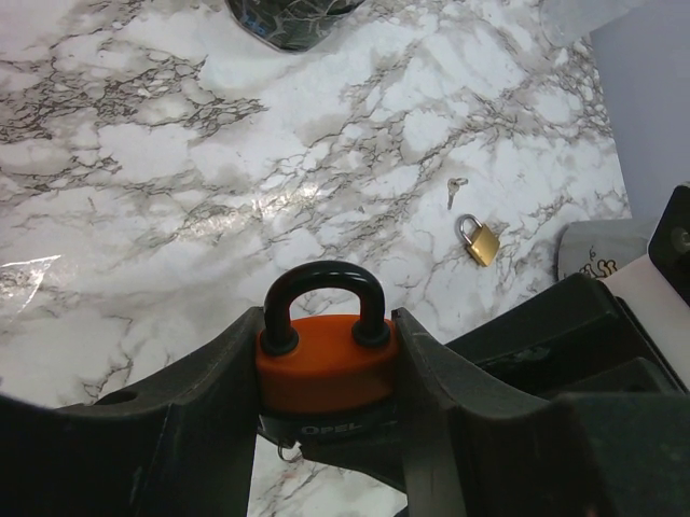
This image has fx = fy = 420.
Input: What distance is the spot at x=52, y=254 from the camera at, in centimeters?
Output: 26.1 cm
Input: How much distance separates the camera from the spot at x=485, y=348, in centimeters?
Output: 16.6 cm
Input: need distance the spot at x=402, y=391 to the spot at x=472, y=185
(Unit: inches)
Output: 15.4 in
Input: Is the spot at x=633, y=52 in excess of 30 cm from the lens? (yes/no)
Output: yes
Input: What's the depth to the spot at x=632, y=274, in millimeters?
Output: 166 mm
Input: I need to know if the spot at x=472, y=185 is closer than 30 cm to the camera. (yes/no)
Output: no
